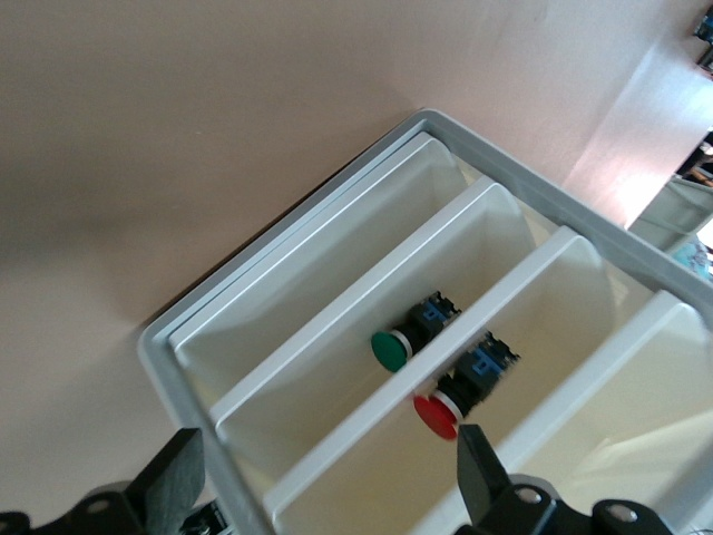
Give the along-axis distance from the fingertip plane to the red-capped button at (438, 415).
Still 5.3 in.

Is the green-capped button at (390, 349) less than 13 in from where the fingers end?
yes

Tell me if the tool tip is pointed at the red-capped button at (438, 415) with no more than 2 in of miss.
no

